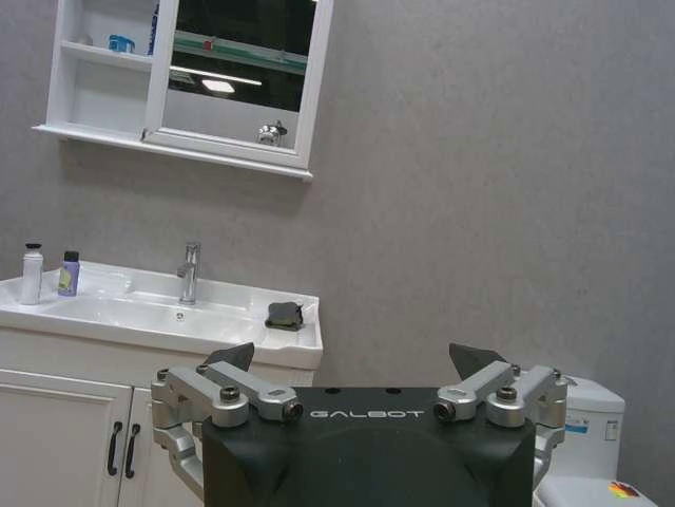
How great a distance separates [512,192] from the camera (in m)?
0.838

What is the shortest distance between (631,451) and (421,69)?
961mm

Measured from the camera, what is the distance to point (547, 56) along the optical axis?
0.813 m

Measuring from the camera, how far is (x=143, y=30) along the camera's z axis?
77.4 centimetres

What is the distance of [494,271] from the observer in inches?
33.67

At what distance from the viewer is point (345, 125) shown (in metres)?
0.811

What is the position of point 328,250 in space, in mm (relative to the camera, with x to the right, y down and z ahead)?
(-5, -8, 837)

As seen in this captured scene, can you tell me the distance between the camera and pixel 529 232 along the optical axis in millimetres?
848

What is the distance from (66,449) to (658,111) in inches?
49.41

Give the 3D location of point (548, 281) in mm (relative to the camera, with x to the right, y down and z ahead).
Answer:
(458, 56, 862)

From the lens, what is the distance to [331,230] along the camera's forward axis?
83.3cm

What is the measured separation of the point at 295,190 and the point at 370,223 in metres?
0.163

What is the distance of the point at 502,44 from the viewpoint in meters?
0.806

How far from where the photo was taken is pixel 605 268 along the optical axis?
0.864m

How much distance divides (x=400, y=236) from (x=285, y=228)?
232 millimetres

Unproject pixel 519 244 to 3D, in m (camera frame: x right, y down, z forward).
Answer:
(0.390, -0.021, 0.850)

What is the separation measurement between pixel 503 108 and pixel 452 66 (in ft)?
0.430

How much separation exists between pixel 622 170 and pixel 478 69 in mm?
367
